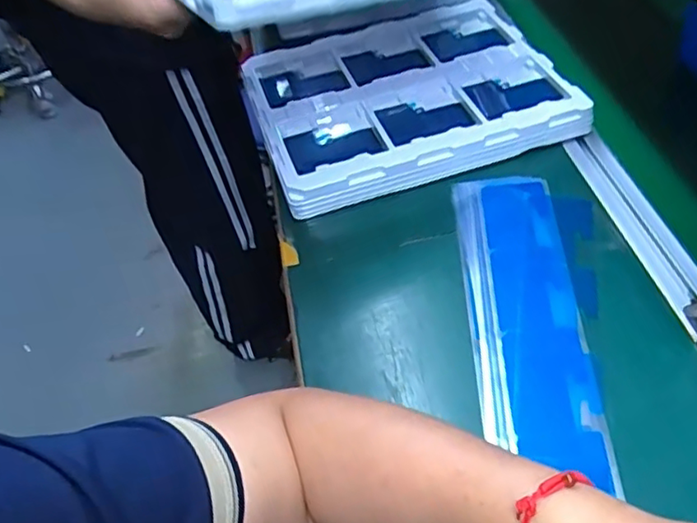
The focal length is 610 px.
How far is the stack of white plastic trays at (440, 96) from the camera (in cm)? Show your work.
Endpoints: (279, 184), (584, 93)
Actual span: about 35.2 cm
Apparent span = sqrt((584 - 279)^2 + (184 - 93)^2) = 318 px
Depth = focal length * actual span / apparent span = 610 * 35.2 / 318 = 67.5 cm
